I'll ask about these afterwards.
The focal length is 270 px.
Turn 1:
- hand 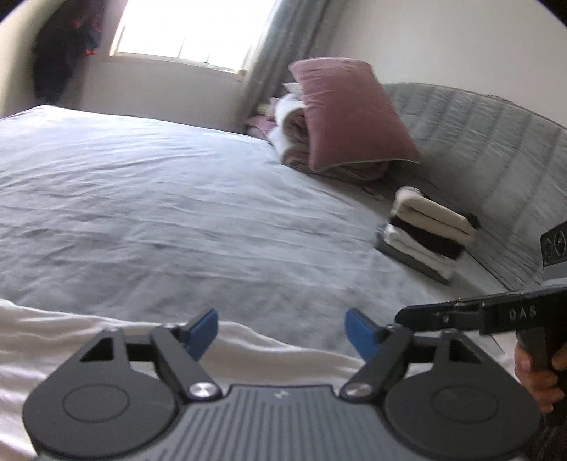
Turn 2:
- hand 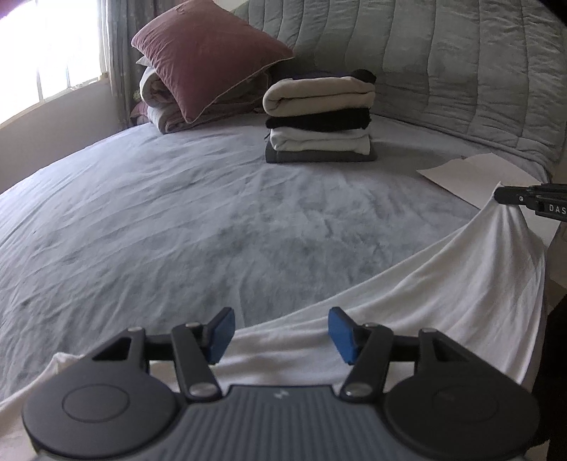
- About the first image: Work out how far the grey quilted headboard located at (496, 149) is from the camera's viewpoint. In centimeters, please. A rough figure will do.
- about 68cm
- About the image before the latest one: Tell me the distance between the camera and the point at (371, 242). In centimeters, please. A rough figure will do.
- about 56cm
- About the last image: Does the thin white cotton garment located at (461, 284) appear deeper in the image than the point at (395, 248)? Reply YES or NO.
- NO
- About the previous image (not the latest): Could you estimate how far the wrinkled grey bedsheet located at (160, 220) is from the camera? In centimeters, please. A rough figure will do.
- about 36cm
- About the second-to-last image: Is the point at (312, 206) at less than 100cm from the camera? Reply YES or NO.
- YES
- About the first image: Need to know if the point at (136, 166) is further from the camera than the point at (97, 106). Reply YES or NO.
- NO
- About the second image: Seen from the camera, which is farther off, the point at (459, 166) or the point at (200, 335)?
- the point at (459, 166)
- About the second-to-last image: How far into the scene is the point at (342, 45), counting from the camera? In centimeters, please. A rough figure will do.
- about 182cm
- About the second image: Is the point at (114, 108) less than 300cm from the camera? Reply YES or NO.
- YES
